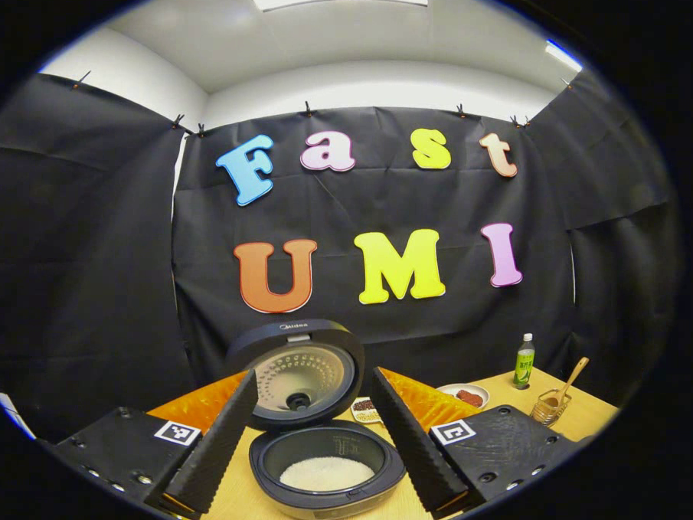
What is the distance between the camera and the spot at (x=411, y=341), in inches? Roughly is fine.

32 in.

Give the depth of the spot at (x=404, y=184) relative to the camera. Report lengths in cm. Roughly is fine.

87 cm.

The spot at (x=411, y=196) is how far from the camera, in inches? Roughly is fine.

34 in.

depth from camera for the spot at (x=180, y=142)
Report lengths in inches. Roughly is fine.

30 in.

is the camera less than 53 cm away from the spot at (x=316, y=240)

No.

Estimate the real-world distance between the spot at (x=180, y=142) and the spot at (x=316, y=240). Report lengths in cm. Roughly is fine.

82 cm.

